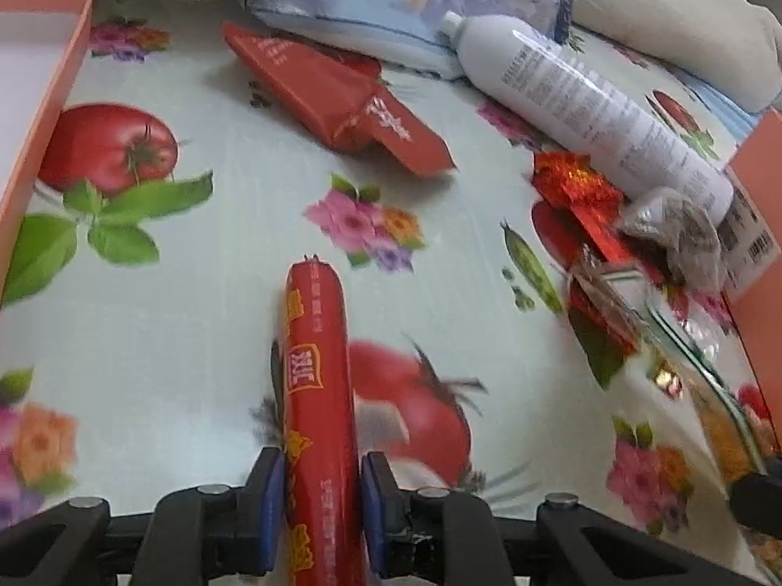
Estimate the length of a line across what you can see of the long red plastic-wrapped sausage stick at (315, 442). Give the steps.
Physical size ≈ 1.9 cm
Endpoints: (283, 443), (356, 441)
Apparent size = √((356 − 283)² + (443 − 441)²) = 73 px
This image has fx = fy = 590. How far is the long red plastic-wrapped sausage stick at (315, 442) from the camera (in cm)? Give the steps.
Depth = focal length × physical size ÷ apparent size = 590 × 1.9 ÷ 73 = 15.4 cm
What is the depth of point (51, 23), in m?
0.257
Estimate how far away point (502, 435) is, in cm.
21.2
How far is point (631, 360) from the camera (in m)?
0.261
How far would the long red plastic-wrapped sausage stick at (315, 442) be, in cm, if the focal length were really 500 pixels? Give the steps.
Depth = focal length × physical size ÷ apparent size = 500 × 1.9 ÷ 73 = 13.0 cm
